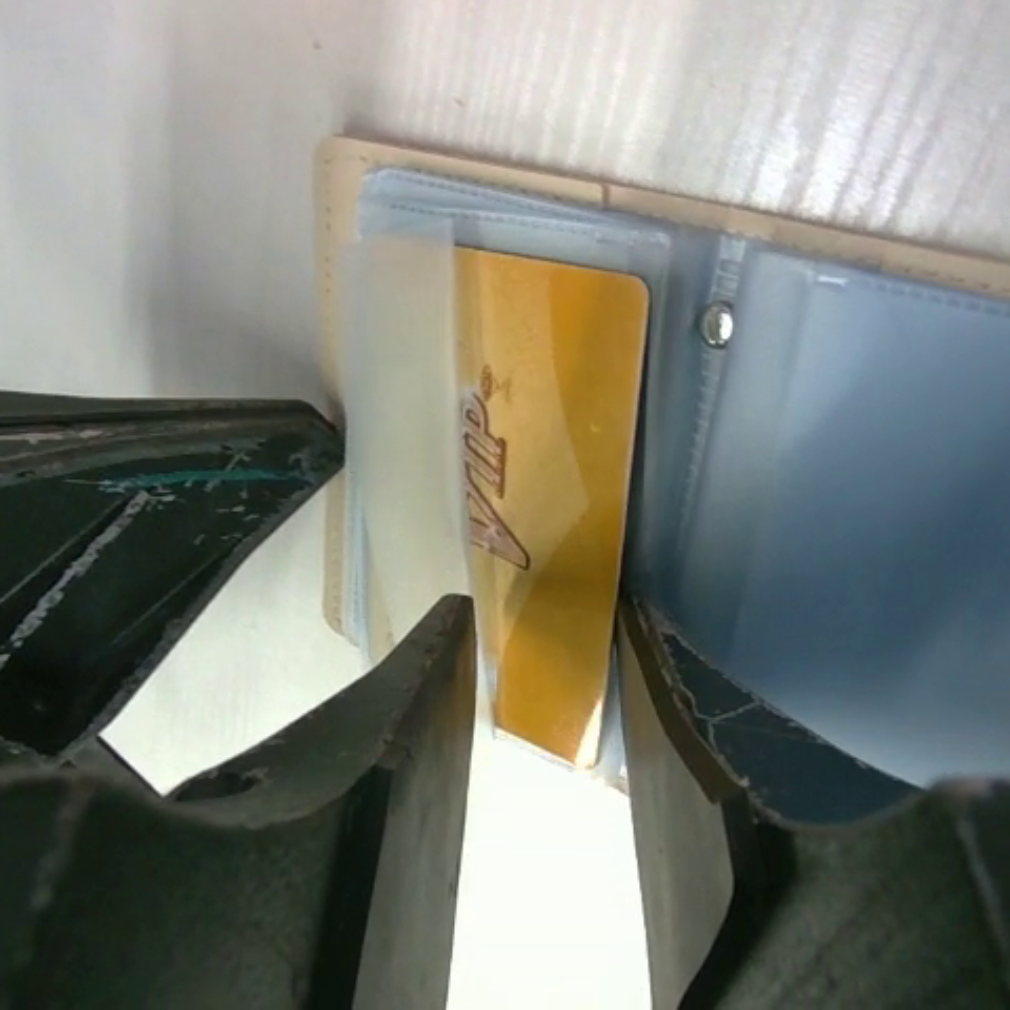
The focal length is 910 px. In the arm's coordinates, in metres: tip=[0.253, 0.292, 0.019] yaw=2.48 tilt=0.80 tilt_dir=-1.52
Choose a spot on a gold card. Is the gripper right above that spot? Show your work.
Gold card: pixel (552, 463)
Going straight down, the gripper lands at: (559, 602)
Offset right in the image ≈ -0.001 m
Offset up in the image ≈ 0.024 m
Image right, in the arm's axes = (cos(yaw), sin(yaw)) = (cos(2.48), sin(2.48)) = (-0.789, 0.614)
Image up, in the arm's axes = (-sin(yaw), cos(yaw)) = (-0.614, -0.789)
Move = offset right × image right + offset up × image up = -0.001 × (-0.789, 0.614) + 0.024 × (-0.614, -0.789) = (-0.014, -0.020) m
New position = tip + move = (0.253, 0.292) + (-0.014, -0.020) = (0.239, 0.272) m
Length of the move = √((-0.014)² + (-0.020)²) = 0.024 m
Lined up (within 0.02 m)? 0.024 ≥ 0.02, so no
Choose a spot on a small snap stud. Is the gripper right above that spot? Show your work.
Small snap stud: pixel (714, 320)
Going straight down, the gripper lands at: (559, 602)
Offset right in the image ≈ 0.024 m
Offset up in the image ≈ 0.047 m
Image right, in the arm's axes = (cos(yaw), sin(yaw)) = (cos(2.48), sin(2.48)) = (-0.789, 0.614)
Image up, in the arm's axes = (-sin(yaw), cos(yaw)) = (-0.614, -0.789)
Move = offset right × image right + offset up × image up = 0.024 × (-0.789, 0.614) + 0.047 × (-0.614, -0.789) = (-0.048, -0.022) m
New position = tip + move = (0.253, 0.292) + (-0.048, -0.022) = (0.205, 0.270) m
Length of the move = √((-0.048)² + (-0.022)²) = 0.053 m
Lined up (within 0.02 m)? 0.053 ≥ 0.02, so no
